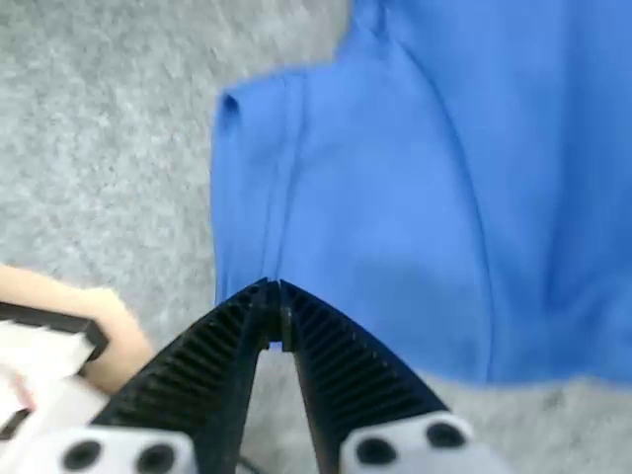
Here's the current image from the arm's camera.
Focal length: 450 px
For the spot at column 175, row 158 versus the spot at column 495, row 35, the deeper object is the spot at column 175, row 158.
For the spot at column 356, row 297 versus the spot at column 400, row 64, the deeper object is the spot at column 356, row 297.
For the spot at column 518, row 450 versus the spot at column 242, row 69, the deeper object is the spot at column 518, row 450.
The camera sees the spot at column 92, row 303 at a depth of 188 millimeters.
